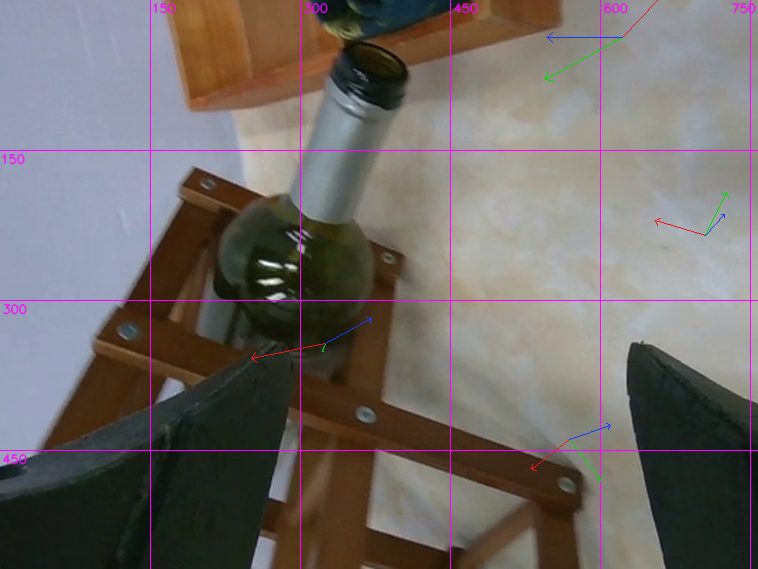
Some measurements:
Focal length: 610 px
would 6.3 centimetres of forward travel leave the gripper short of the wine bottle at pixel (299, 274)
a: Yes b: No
a
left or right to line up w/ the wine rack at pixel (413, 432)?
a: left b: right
a
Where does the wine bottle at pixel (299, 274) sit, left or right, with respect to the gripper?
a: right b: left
b
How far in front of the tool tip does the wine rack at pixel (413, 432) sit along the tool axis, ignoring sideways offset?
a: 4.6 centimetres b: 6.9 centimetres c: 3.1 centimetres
a
